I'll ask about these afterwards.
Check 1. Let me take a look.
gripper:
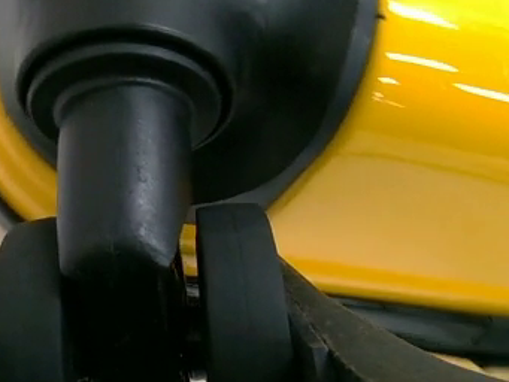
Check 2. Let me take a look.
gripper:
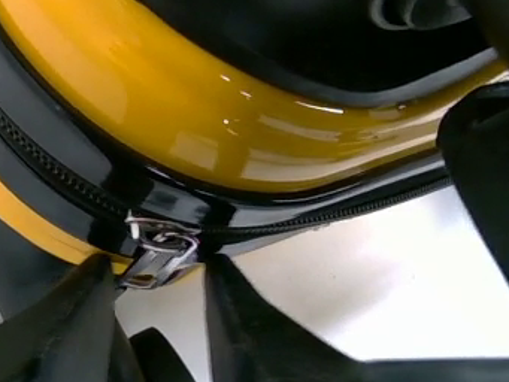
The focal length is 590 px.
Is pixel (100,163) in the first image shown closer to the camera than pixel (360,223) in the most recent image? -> Yep
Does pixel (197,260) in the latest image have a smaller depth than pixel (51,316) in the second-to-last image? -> Nope
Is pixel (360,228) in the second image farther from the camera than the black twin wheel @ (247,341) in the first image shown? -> Yep
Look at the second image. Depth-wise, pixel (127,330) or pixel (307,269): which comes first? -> Pixel (127,330)
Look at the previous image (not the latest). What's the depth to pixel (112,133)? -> 9.0 centimeters
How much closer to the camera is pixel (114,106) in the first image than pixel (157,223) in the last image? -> 3.0 centimeters
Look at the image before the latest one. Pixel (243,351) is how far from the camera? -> 9.4 centimeters
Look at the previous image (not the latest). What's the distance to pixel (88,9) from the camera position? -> 9.0 centimeters
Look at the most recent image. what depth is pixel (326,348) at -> 8.6 centimeters
